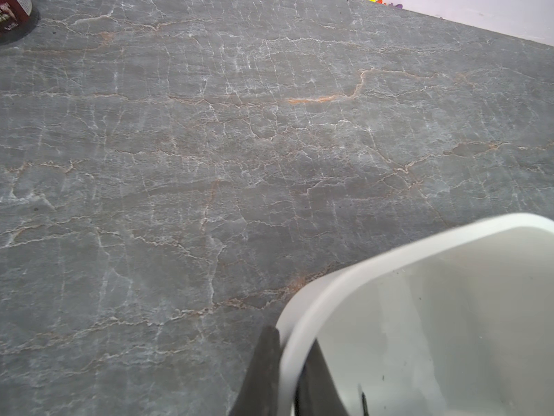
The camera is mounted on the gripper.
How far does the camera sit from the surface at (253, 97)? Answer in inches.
9.1 in

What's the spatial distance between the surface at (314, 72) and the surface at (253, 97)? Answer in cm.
7.9 cm

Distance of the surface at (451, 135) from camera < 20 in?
yes

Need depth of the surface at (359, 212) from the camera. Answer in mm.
206 mm

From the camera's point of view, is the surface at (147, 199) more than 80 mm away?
yes

